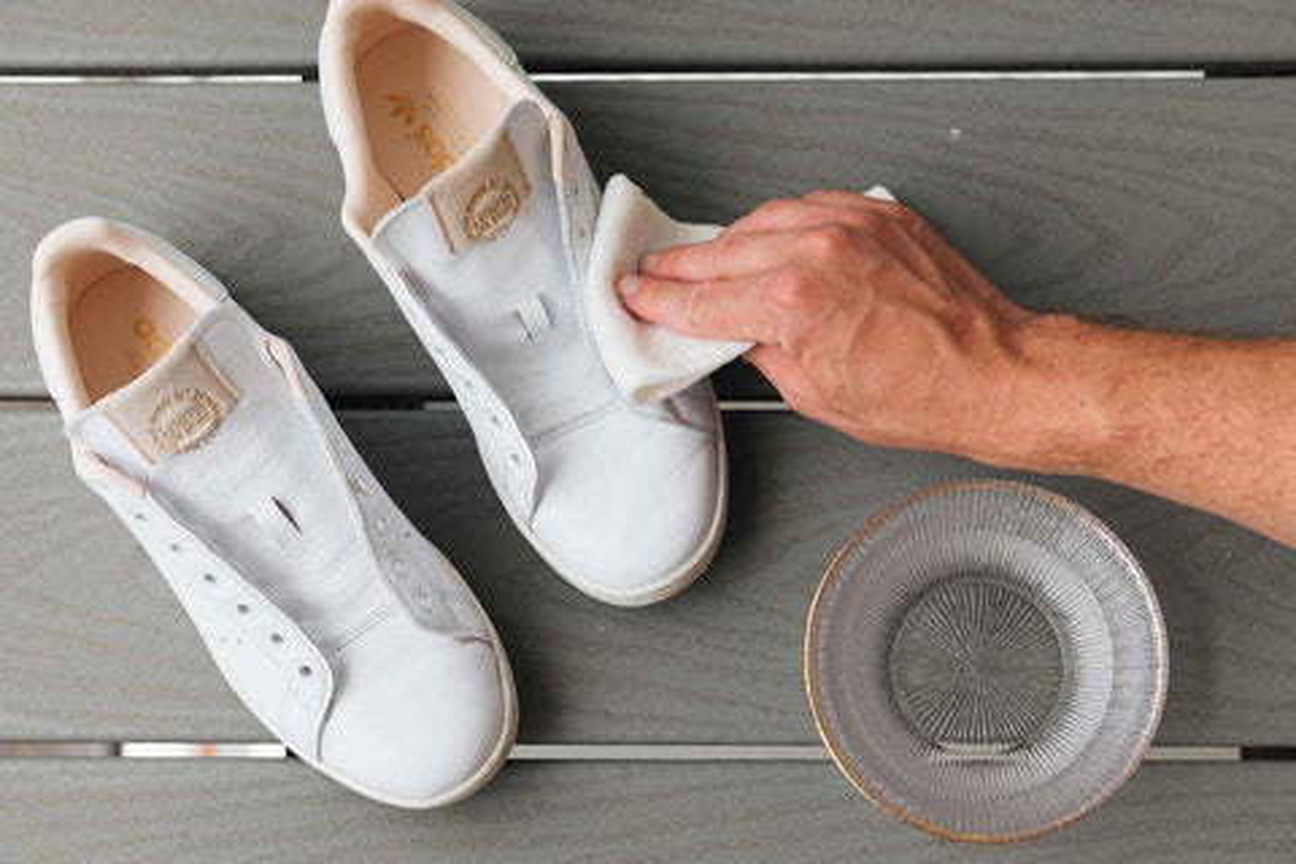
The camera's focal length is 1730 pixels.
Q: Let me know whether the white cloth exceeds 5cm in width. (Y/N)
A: Y
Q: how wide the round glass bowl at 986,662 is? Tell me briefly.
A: Looks like 15cm.
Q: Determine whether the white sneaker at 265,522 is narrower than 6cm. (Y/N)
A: N
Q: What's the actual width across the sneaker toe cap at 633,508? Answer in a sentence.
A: I'd put it at 8cm.
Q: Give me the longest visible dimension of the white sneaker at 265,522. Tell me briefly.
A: Somewhere around 28cm.
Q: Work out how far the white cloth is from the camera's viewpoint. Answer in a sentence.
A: I'd say 69cm.
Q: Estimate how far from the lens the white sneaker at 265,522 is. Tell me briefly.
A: About 70cm.
